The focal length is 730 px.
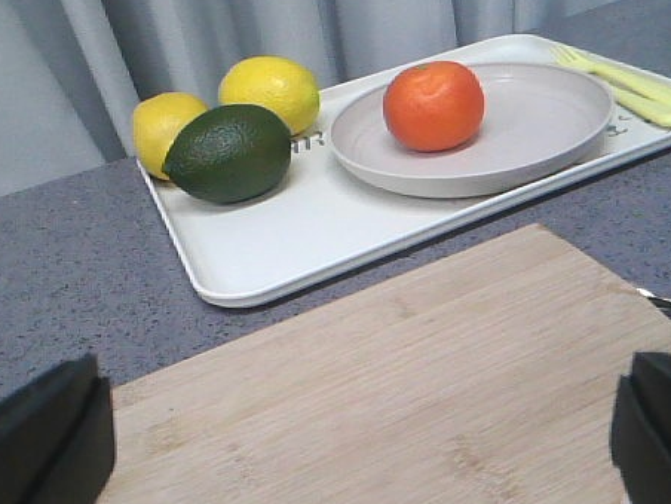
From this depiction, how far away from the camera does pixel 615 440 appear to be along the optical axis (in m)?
0.104

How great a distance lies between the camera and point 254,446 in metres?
0.296

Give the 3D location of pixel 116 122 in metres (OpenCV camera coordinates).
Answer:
(-0.185, -0.109, 0.621)

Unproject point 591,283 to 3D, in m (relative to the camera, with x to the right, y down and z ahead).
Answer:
(0.122, 0.015, 0.344)

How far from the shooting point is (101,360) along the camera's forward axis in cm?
38.9

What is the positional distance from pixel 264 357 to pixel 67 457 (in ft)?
0.834

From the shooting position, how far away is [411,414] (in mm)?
295

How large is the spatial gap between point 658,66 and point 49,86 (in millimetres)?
492

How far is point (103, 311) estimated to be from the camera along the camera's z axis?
0.427 m

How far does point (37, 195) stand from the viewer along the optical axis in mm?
587

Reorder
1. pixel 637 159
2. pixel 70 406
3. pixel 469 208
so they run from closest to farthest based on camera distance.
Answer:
pixel 70 406, pixel 469 208, pixel 637 159

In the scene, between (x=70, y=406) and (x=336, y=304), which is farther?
(x=336, y=304)

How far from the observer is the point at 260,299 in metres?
0.393

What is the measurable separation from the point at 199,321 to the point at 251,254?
6.2cm

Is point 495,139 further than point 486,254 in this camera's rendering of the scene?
Yes

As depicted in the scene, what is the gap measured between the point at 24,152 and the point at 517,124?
15.24 inches

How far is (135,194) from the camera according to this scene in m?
0.557

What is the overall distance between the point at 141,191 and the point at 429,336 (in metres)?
0.307

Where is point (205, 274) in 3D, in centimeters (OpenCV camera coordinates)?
(-7.7, 1.3, 43.5)

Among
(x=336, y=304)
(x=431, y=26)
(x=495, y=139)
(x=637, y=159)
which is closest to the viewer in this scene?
(x=336, y=304)

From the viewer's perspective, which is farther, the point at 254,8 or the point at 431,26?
the point at 431,26

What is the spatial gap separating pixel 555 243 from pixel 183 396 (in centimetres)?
20.1

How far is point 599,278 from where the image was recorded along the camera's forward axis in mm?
345
